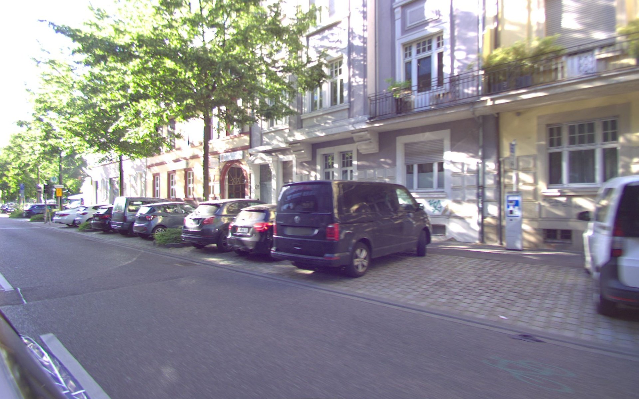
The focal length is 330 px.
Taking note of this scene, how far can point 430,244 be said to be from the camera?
8.87m

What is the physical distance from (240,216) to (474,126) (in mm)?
8143

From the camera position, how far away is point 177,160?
2503 centimetres

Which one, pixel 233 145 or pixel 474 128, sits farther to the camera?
pixel 233 145

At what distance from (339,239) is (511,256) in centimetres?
551

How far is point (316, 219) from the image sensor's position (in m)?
6.29

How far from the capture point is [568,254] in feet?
29.3

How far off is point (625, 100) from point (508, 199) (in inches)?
145

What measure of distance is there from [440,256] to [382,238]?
2.78 meters

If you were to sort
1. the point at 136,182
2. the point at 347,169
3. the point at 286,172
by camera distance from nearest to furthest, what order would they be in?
the point at 347,169
the point at 286,172
the point at 136,182

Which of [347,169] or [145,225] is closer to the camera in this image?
[145,225]

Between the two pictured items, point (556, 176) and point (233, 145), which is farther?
point (233, 145)

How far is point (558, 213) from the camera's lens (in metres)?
9.56

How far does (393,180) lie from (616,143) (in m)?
6.53

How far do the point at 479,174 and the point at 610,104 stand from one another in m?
3.63

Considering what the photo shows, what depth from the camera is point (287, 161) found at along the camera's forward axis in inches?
673

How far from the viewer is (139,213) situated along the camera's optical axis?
46.1ft

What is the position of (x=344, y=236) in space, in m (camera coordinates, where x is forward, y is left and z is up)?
(6.18, -0.56, -0.69)

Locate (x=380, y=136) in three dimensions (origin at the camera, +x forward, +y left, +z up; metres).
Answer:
(13.46, -2.69, 2.43)

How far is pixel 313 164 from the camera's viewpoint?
15.9m

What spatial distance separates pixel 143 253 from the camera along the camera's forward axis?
11097 mm

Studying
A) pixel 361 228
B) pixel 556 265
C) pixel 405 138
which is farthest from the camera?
pixel 405 138

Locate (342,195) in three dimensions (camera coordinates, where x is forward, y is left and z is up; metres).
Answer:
(6.33, -0.53, 0.05)
